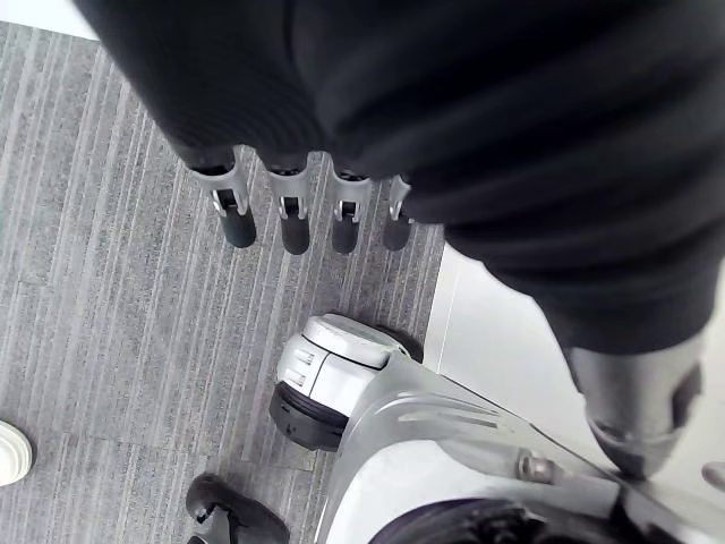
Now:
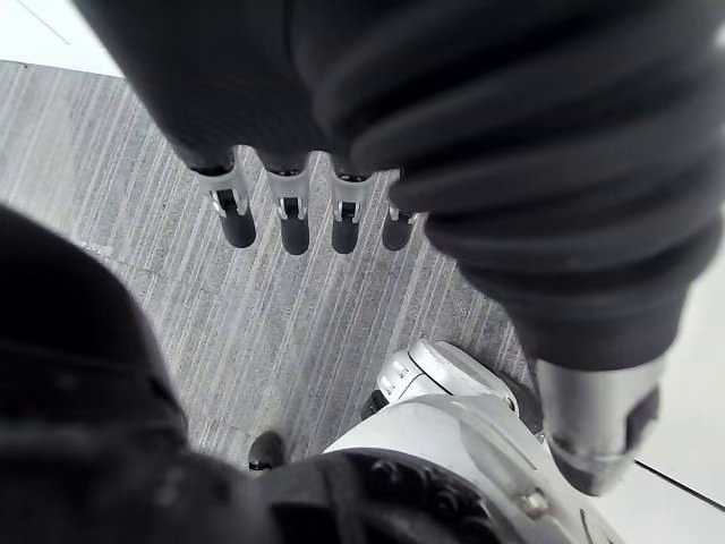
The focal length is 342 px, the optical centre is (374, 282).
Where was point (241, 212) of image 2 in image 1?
on the gripper
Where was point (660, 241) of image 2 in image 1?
moved
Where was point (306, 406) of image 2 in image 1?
[185, 397]
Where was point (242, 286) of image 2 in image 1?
[79, 273]
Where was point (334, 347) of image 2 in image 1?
[210, 330]
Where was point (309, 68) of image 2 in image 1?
on the gripper
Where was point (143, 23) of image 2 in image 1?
on the gripper
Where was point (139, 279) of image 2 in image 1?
out of view
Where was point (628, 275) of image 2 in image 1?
moved
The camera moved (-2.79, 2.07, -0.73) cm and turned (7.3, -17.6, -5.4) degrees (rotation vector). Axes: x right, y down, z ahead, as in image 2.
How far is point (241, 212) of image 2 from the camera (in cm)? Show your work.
In image 1: it moves with the camera, so can't triangulate
Estimated depth ≈ 16.1 cm
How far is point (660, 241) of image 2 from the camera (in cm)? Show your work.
In image 1: it moved, so can't triangulate
Estimated depth ≈ 6.2 cm
